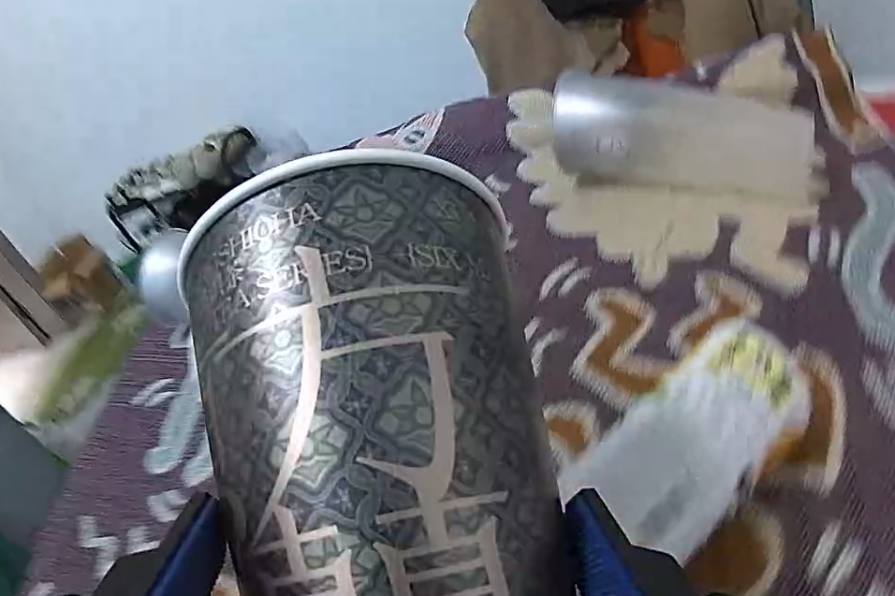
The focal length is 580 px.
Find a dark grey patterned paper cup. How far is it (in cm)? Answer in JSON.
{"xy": [379, 444], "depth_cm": 9.3}
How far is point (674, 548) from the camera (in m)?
0.18
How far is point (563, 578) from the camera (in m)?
0.10
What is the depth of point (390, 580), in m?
0.09
